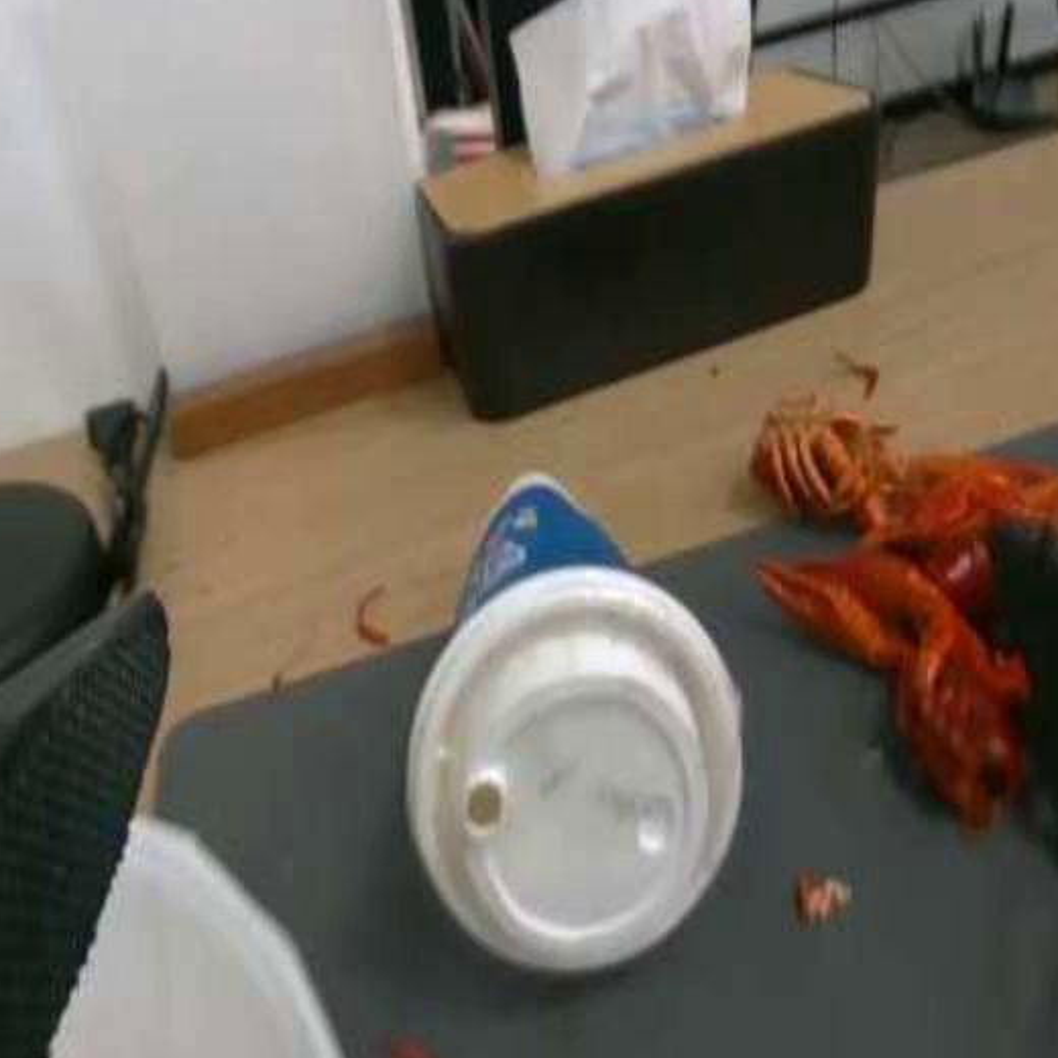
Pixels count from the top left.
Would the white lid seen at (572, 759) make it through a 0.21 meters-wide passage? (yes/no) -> yes
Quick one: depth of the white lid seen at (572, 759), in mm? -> 263 millimeters or so.
